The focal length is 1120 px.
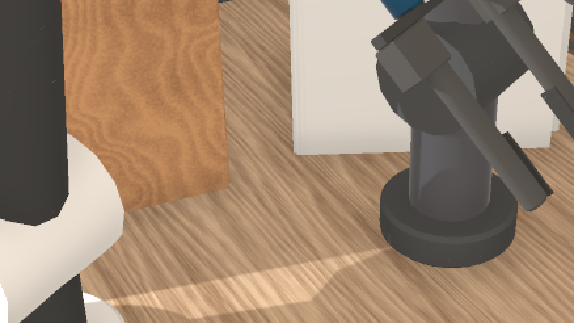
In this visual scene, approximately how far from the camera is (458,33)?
898 mm

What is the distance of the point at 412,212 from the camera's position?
102.1 centimetres

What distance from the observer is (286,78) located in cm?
130.1

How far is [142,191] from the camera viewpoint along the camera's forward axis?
1.088 meters

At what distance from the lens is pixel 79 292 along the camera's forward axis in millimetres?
860

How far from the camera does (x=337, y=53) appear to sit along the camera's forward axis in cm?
109.9

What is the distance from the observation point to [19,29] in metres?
0.686

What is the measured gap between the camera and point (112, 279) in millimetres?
1012
